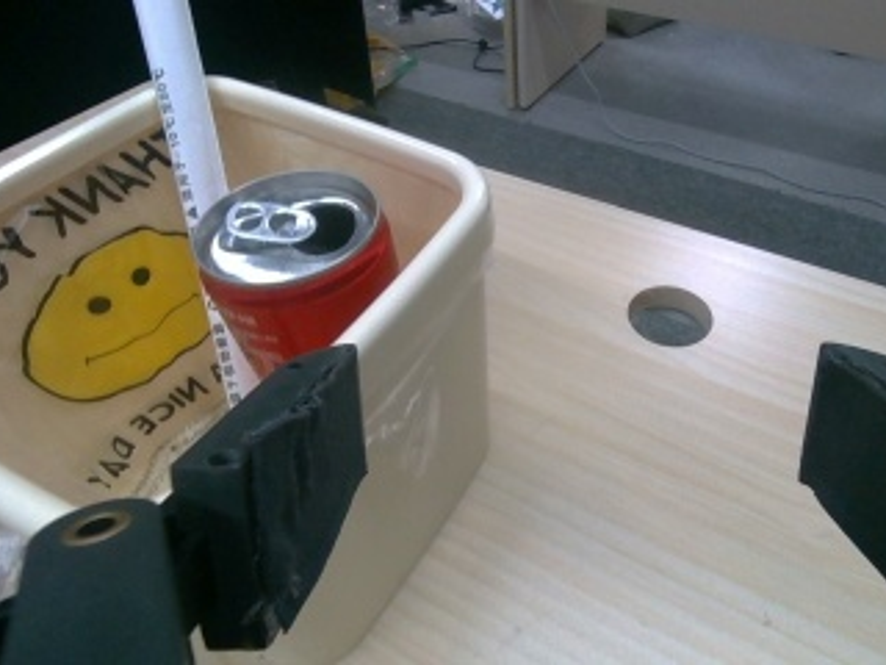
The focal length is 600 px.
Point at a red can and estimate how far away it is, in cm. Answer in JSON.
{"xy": [294, 242], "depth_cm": 17.2}
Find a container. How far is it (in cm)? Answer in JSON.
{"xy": [51, 450], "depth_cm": 24.0}
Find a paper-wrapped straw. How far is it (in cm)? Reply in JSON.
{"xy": [200, 184], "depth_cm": 21.6}
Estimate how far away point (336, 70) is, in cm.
154.4
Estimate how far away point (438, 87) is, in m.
1.85
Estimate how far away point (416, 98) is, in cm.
181.2
